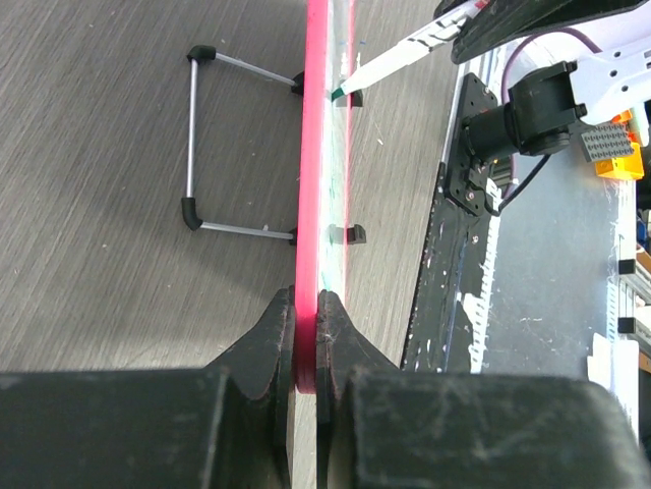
The distance from the camera to the spot at 629,271 is 0.830 meters.
The distance between the lens and the spot at 324,139 is 0.140 meters.
In terms of distance to the camera, between the spot at 115,275 and the spot at 396,324 the larger belongs to the spot at 396,324.
Comparing the spot at 444,321 with the spot at 277,363, the nearer to the camera is the spot at 277,363.
In camera coordinates, the spot at 216,211 has a depth of 0.355 meters.
